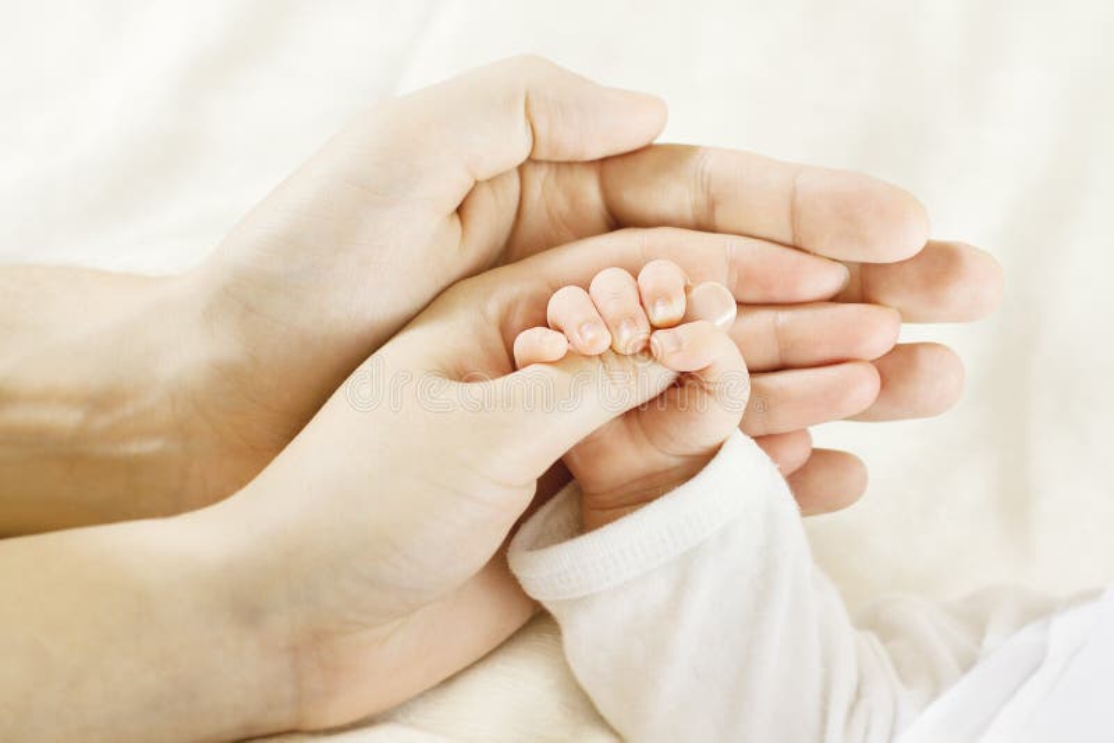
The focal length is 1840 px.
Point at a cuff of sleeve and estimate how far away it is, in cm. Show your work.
Location: (641, 529)
Endpoints: (515, 573), (777, 470)
Apparent size = sqrt((777 - 515)^2 + (573 - 470)^2) = 282 px
True size: about 6.3 cm
Depth = focal length * true size / apparent size = 1840 * 6.3 / 282 = 41.1 cm
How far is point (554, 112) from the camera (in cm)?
43.6
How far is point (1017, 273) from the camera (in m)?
0.521
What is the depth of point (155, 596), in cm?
38.7
